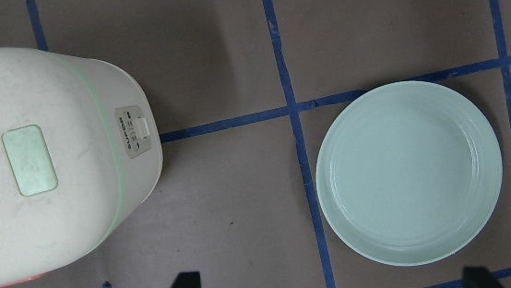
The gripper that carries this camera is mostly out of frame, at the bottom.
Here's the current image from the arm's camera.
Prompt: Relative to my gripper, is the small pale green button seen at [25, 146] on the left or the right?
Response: From what I can see, left.

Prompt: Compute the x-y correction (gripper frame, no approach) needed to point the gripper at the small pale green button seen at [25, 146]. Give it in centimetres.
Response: Move 19.2 centimetres to the left and 2.8 centimetres up.

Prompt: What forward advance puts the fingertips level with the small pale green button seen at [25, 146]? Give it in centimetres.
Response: Around 12.6 centimetres to go.

